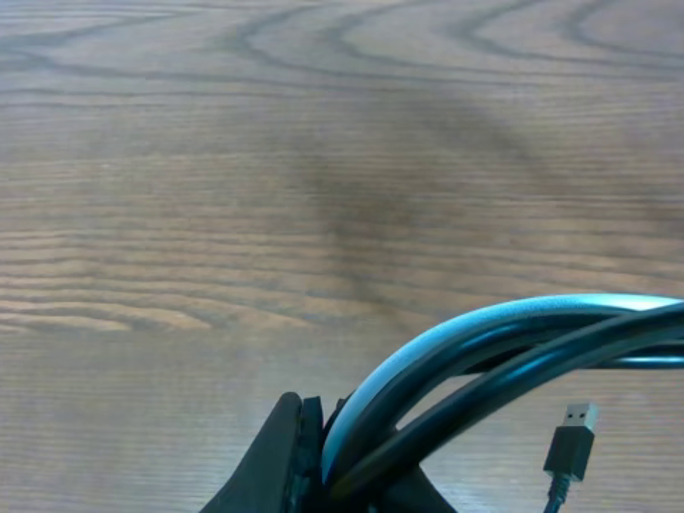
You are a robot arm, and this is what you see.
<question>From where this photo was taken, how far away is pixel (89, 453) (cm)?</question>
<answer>Close to 31.1 cm.</answer>
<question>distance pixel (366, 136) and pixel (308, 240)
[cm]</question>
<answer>About 9.8 cm apart.</answer>
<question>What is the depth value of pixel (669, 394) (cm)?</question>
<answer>That's 30.8 cm.</answer>
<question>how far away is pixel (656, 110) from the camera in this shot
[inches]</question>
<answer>That's 14.5 in.</answer>
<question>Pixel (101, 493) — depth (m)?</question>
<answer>0.304 m or so.</answer>
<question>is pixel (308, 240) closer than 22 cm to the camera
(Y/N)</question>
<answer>N</answer>
